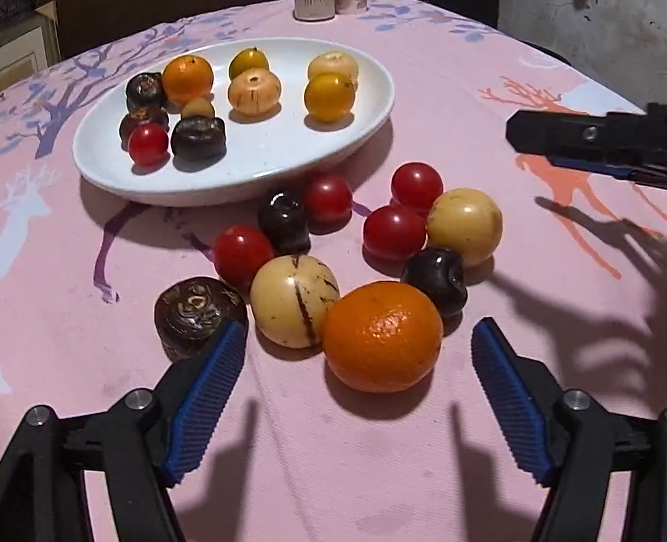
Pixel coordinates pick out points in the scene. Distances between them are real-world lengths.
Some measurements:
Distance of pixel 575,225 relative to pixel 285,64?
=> Around 0.301 metres.
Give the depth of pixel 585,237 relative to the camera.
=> Looks like 0.199 metres.
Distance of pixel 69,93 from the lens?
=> Approximately 0.369 metres.
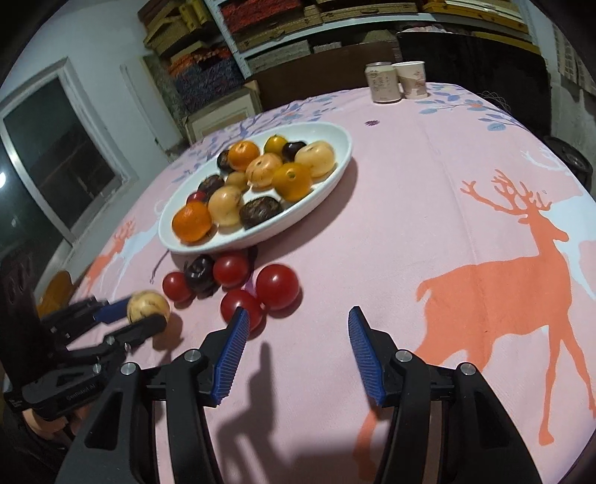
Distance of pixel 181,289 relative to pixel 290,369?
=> Around 0.120 metres.
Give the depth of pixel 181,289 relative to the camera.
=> Looks like 0.183 metres.
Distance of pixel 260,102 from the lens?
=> Approximately 1.198 metres.
